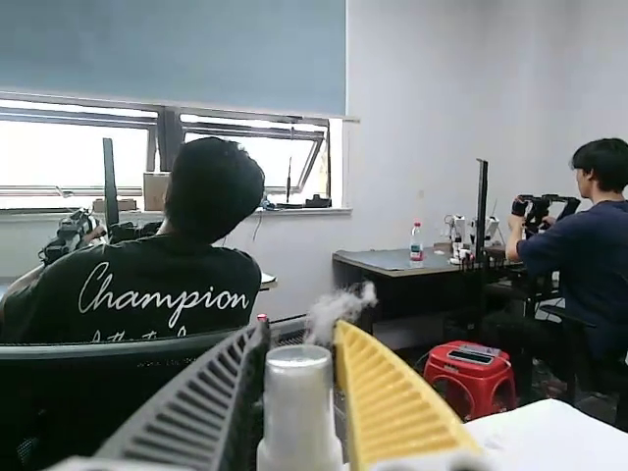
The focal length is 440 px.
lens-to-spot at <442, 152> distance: 2.38 meters
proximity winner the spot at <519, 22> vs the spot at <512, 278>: The spot at <512, 278>
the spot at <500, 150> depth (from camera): 2.53 meters
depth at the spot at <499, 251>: 1.72 meters
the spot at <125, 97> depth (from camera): 1.73 meters
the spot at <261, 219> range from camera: 2.02 meters
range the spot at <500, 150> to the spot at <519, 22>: 0.73 meters
